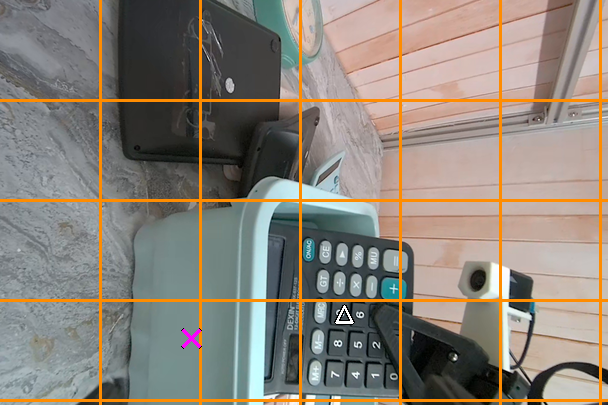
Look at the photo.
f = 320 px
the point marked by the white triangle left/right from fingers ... right: 5.1 centimeters
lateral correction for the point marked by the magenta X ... left
